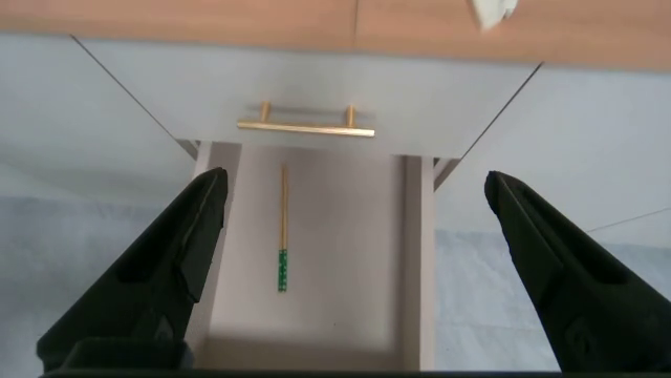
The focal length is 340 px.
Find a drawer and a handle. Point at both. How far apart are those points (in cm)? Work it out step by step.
Drawer: pixel (430, 101), depth ≈ 36.2 cm
Handle: pixel (348, 129), depth ≈ 37.4 cm
Difference across the image ≈ 9.0 cm
Depth difference = 37.4 - 36.2 = 1.2 cm
Straight-line distance = √(difference across the image² + depth difference²) = √(9.0² + 1.2²) = 9.1 cm
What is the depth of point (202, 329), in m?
0.562
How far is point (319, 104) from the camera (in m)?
0.381
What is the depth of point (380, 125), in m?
0.415
